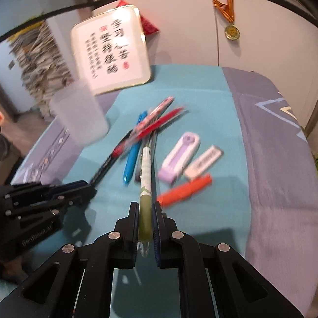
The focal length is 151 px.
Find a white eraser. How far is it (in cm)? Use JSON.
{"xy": [204, 161], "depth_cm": 16.8}
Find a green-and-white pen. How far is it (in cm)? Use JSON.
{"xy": [146, 171], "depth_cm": 15.8}
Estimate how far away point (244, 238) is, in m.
0.115
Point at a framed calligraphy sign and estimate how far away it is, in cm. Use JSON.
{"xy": [111, 49], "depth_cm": 28.4}
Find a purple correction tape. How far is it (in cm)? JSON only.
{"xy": [180, 154], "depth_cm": 17.7}
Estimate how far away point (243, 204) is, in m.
0.136
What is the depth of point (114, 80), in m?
0.330
